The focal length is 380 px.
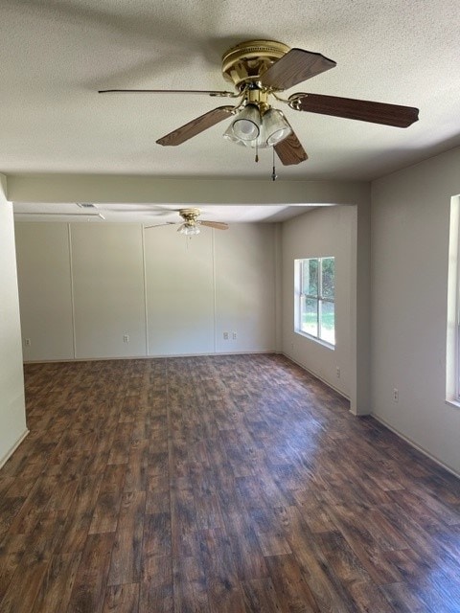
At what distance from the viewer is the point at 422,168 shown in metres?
3.13

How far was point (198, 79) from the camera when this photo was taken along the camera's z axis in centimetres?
170

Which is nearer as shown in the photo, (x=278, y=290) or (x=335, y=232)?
(x=335, y=232)

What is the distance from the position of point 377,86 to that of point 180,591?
262 centimetres

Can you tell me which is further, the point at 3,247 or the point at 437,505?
the point at 3,247

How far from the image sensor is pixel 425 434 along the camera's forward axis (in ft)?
10.5

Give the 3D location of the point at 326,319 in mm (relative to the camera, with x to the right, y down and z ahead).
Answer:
(1399, 188, 5520)

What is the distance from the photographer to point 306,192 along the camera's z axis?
12.7ft

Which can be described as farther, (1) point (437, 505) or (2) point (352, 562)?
(1) point (437, 505)

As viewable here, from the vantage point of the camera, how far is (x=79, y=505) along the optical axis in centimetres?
257

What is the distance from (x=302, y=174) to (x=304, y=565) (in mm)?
3076

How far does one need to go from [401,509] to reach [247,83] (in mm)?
2616

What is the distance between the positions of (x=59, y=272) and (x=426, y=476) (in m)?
6.18

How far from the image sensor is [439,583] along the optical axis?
1877 mm

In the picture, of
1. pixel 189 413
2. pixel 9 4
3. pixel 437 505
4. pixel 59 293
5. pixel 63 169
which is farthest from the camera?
pixel 59 293

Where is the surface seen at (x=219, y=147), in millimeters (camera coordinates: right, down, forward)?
(-71, -1120, 2684)

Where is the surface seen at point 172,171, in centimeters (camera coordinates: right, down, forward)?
(-50, -119, 336)

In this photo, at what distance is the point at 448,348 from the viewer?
293cm

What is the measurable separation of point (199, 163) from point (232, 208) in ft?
6.96

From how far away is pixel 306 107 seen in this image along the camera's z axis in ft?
4.79

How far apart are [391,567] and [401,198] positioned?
283 centimetres

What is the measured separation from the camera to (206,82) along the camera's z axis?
174 cm

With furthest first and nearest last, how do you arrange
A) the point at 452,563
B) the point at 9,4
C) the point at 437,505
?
1. the point at 437,505
2. the point at 452,563
3. the point at 9,4
